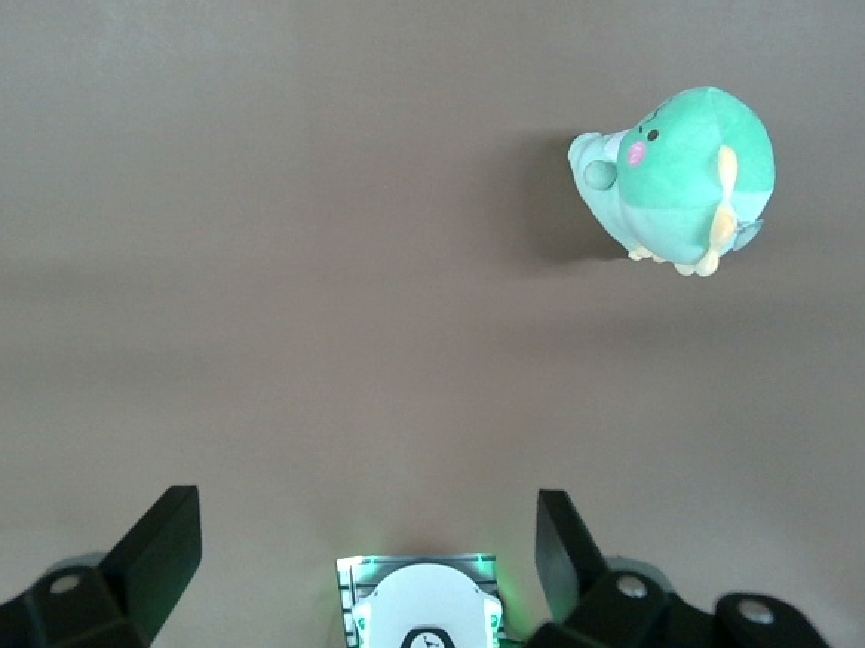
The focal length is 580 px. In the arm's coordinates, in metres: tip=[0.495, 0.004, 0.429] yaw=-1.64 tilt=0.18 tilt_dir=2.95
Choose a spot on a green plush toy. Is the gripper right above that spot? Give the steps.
Green plush toy: at (680, 187)
Going straight down, the gripper lands at: (405, 229)
Gap right in the picture: about 0.192 m
Gap up in the picture: about 0.059 m
Picture right, in the arm's axes = (cos(yaw), sin(yaw)) = (cos(-1.64), sin(-1.64)) = (-0.069, -0.998)
Picture up, in the arm's axes = (-sin(yaw), cos(yaw)) = (0.998, -0.069)
Move = gap right * picture right + gap up * picture up = 0.192 * (-0.069, -0.998) + 0.059 * (0.998, -0.069) = (0.046, -0.196) m
Goal = tip + move = (0.495, 0.004) + (0.046, -0.196) = (0.541, -0.192) m
Distance to move = sqrt(0.046^2 + (-0.196)^2) = 0.201 m
Lined up (within 0.02 m)? 0.201 >= 0.02, so no
